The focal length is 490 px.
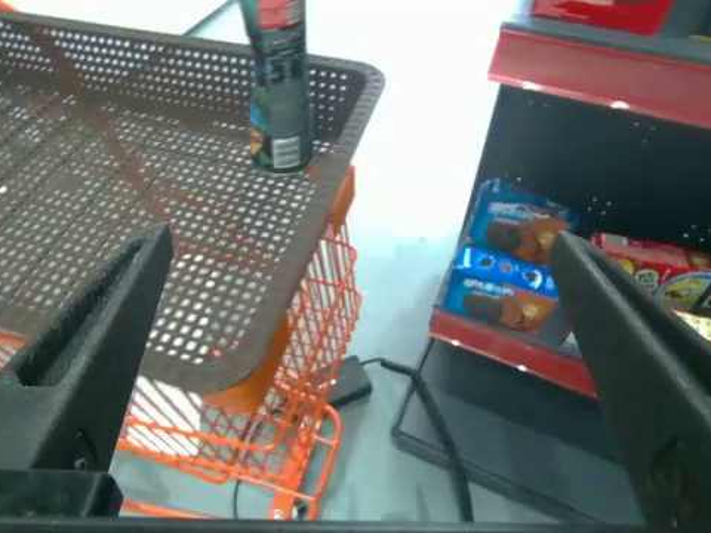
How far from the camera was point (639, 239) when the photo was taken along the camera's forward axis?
723mm

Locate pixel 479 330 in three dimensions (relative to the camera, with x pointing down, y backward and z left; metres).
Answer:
(0.102, -0.782, -0.195)

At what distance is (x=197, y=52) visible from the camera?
50.9 centimetres

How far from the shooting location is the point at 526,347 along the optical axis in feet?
2.52

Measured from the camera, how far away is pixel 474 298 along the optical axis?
0.74 metres

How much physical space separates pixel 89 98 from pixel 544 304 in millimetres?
665

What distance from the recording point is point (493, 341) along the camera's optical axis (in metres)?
0.79

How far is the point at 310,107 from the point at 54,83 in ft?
1.16

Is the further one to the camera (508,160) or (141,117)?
(508,160)

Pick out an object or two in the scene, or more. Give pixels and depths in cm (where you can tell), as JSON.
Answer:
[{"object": "can", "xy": [279, 89], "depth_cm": 42.6}, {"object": "black cable", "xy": [452, 450]}]

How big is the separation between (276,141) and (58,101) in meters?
0.31

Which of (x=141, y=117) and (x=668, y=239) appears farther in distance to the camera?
(x=668, y=239)

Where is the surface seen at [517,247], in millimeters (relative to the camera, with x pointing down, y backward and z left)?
(-29, -783, -254)

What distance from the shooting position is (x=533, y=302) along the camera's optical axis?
71.7 centimetres

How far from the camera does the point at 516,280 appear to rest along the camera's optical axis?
0.70 meters

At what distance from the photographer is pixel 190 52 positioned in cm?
51.1

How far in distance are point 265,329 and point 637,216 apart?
654 mm

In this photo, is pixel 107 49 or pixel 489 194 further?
pixel 489 194
